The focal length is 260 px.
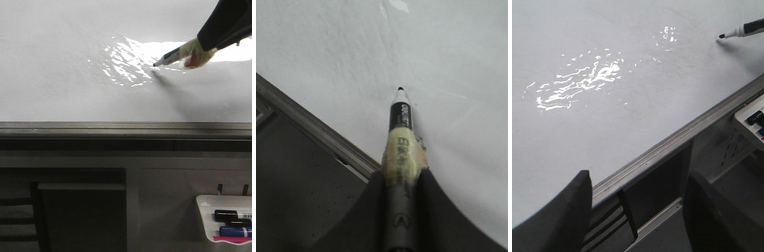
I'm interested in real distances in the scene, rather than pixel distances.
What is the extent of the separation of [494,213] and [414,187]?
0.108 meters

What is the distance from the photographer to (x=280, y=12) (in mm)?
248

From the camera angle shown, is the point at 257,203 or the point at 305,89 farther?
the point at 257,203

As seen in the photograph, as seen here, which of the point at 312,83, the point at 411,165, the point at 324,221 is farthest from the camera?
the point at 324,221

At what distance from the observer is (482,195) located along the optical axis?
186 mm

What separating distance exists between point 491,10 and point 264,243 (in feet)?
3.771

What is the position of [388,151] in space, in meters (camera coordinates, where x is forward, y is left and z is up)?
(0.134, -0.003, -0.013)

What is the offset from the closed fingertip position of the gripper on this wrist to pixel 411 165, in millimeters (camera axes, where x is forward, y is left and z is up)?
(4, -5, 10)

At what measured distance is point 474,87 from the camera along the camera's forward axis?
6.61 inches

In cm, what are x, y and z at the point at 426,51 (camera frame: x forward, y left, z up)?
(18.0, -3.1, 5.3)

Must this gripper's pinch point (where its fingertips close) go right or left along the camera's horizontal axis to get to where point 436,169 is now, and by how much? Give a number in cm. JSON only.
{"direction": "right", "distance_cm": 3.4}

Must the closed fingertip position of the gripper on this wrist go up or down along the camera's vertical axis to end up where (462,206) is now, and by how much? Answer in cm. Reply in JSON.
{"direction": "down", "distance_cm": 3.4}

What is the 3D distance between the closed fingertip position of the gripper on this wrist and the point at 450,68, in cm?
9.6

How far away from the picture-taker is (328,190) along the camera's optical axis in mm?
1098

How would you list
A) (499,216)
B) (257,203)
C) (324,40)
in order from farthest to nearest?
(257,203), (324,40), (499,216)

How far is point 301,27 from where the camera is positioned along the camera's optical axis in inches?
9.43

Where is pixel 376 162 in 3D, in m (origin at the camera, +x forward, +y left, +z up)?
(0.236, 0.004, -0.034)

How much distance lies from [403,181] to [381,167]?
0.019 m

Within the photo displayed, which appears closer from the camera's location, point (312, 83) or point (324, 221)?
point (312, 83)

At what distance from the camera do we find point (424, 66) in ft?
0.603

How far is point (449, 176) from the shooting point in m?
0.197

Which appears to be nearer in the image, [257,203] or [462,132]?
[462,132]

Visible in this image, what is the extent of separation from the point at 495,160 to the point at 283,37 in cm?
22.1

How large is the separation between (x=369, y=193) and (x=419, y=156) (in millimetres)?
51

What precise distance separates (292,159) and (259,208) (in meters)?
0.225

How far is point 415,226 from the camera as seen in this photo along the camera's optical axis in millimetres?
95

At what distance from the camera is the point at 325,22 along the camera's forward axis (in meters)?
0.224
